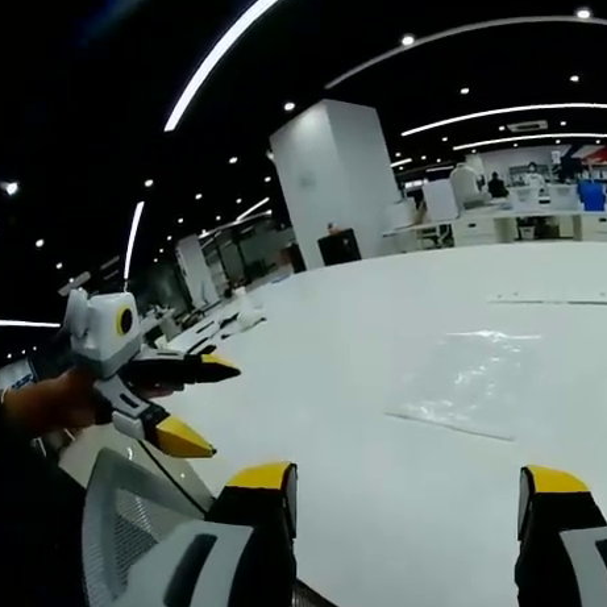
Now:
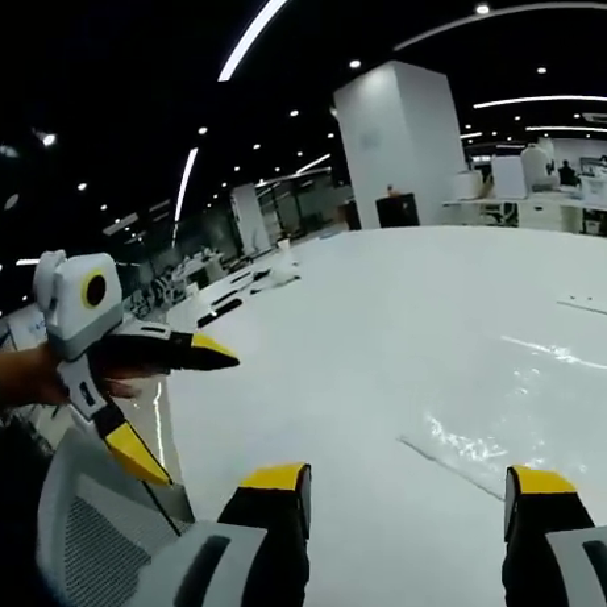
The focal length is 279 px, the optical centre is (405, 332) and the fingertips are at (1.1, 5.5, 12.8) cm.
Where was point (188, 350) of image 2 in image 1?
[200, 366]
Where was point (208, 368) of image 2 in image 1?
[217, 379]
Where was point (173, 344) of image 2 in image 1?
[186, 363]
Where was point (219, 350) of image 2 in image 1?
[226, 364]
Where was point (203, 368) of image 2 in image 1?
[213, 380]
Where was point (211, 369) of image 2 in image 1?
[220, 380]
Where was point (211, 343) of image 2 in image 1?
[218, 359]
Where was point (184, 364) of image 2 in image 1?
[197, 378]
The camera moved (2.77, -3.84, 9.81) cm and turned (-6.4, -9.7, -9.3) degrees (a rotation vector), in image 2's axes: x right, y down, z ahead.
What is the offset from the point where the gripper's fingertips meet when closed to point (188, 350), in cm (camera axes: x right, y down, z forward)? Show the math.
In image 1: (200, 366)
Lens distortion: too large to triangulate
Estimated depth ≈ 18.6 cm
Right of the camera ≈ -18.7 cm
Down from the camera ≈ 1.6 cm
Offset = (right, down, depth) − fingertips = (-18.7, 1.6, 18.6) − (1.1, 5.5, 12.8) = (-19.8, -3.9, 5.8) cm
Would the fingertips close on that exact spot? no
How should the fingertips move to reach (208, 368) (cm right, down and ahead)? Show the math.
In image 1: (217, 379)
Lens distortion: too large to triangulate
Estimated depth ≈ 20.1 cm
Right of the camera ≈ -17.6 cm
Down from the camera ≈ 3.2 cm
Offset = (right, down, depth) − fingertips = (-17.6, 3.2, 20.1) − (1.1, 5.5, 12.8) = (-18.7, -2.3, 7.3) cm
Would the fingertips close on that exact spot? no
